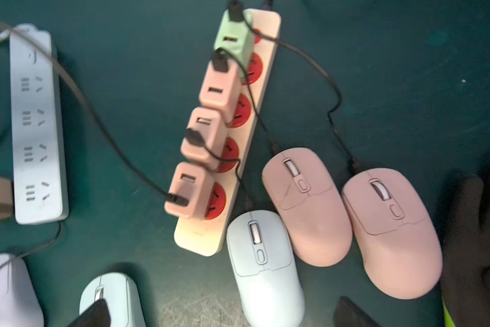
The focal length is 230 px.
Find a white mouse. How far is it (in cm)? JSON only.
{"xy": [263, 272], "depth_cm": 20.5}
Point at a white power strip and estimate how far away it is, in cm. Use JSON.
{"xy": [38, 134], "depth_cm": 27.1}
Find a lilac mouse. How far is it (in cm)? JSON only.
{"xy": [3, 308], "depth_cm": 24.0}
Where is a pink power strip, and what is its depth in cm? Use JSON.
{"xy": [198, 237], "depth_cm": 22.7}
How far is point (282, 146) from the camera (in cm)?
25.6
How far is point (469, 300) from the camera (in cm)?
19.6
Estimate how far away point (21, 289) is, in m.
0.26
